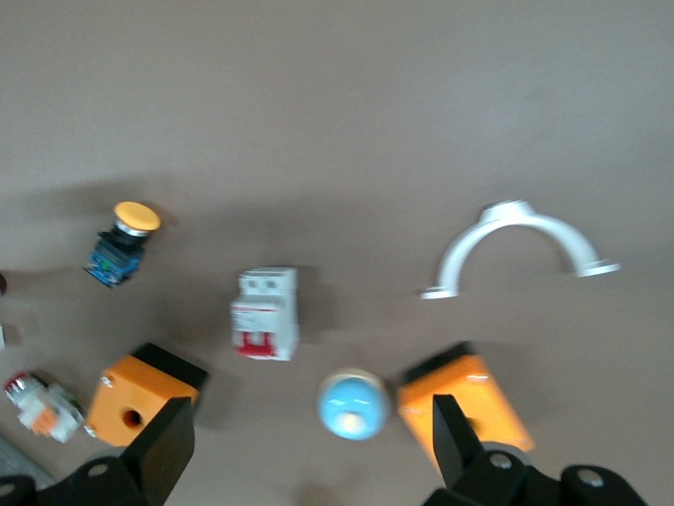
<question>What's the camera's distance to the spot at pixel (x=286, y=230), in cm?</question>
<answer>37.6 cm.</answer>
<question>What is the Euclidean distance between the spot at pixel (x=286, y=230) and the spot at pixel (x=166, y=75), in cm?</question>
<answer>17.3 cm.</answer>
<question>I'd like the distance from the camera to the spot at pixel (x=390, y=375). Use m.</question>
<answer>0.395 m.</answer>
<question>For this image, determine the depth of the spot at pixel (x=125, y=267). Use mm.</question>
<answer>377 mm.</answer>
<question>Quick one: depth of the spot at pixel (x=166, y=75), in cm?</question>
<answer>35.8 cm.</answer>
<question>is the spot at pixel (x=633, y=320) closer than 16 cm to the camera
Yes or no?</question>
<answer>No.</answer>
